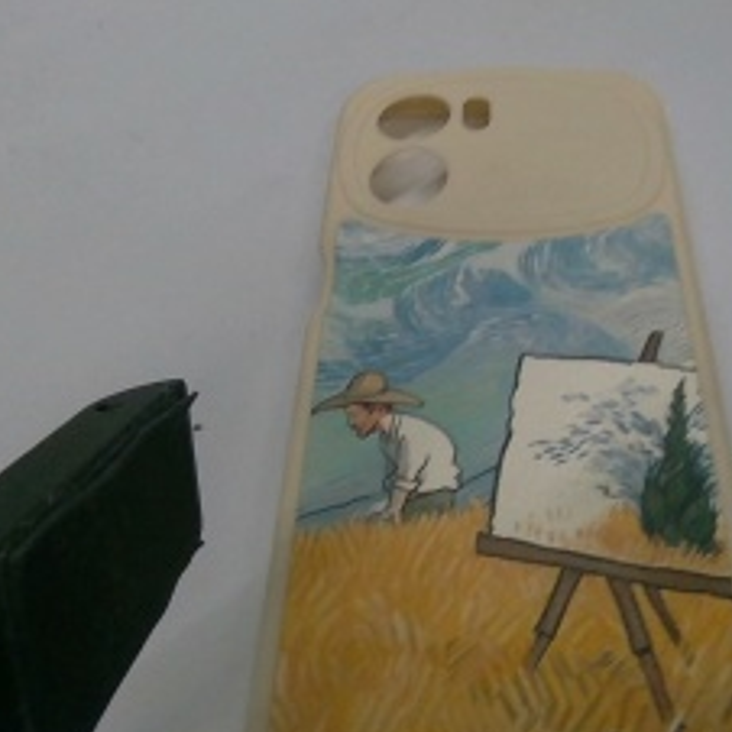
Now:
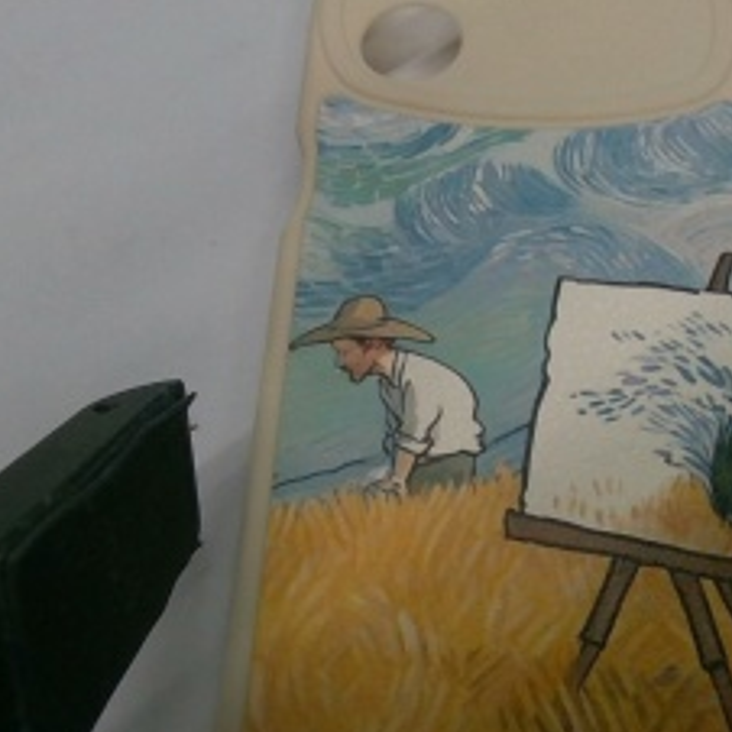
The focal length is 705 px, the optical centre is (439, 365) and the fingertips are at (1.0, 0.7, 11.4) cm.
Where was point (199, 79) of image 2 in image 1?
[243, 209]
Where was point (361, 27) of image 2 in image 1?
[369, 167]
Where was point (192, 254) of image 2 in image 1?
[236, 344]
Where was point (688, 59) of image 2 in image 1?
[626, 183]
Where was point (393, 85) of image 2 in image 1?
[393, 210]
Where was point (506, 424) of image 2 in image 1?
[479, 467]
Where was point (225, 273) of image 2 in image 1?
[261, 359]
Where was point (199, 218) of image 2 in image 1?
[241, 317]
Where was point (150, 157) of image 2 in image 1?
[204, 270]
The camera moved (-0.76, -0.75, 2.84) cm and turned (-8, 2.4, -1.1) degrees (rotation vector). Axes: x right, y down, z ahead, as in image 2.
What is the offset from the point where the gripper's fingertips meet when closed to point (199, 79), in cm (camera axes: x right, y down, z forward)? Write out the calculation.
Match in image 1: (243, 209)
Lens distortion: small
With the camera's turn undone = (243, 209) rotated by (8, -2.4, 1.1) degrees = (206, 95)
Shift in y = 95 - 79 = 16 px
Pixels from centre = 95 - 365 = -270 px
Depth = (focal length × move down - pixels from centre × move ahead) / shift = (705 × (-0.75) - (-270) × 2.84) / 16 = (-528.75 - (-766.8)) / 16 = 238.05 / 16 = 14.9 cm
Right of the camera = (x - centre x) × depth / focal length = (199 - 439) × 14.9 / 705 = -5.1 cm
Down from the camera = (y - centre y) × depth / focal length = (79 - 365) × 14.9 / 705 = -6.0 cm
Offset = (right, down, depth) - fingertips = (-5.1, -6.0, 14.9) - (1.0, 0.7, 11.4) = (-6.1, -6.7, 3.5) cm
Is that point where the fingertips would close? no
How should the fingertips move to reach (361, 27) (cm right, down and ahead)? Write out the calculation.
Match in image 1: (369, 167)
Lens distortion: small
With the camera's turn undone = (369, 167) rotated by (8, -2.4, 1.1) degrees = (340, 53)
Shift in y = 53 - 27 = 26 px
Pixels from centre = 53 - 365 = -312 px
Depth = (focal length × move down - pixels from centre × move ahead) / shift = (705 × (-0.75) - (-312) × 2.84) / 26 = (-528.75 - (-886.08)) / 26 = 357.33 / 26 = 13.7 cm
Right of the camera = (x - centre x) × depth / focal length = (361 - 439) × 13.7 / 705 = -1.5 cm
Down from the camera = (y - centre y) × depth / focal length = (27 - 365) × 13.7 / 705 = -6.6 cm
Offset = (right, down, depth) - fingertips = (-1.5, -6.6, 13.7) - (1.0, 0.7, 11.4) = (-2.5, -7.3, 2.3) cm
Is that point where the fingertips would close? no
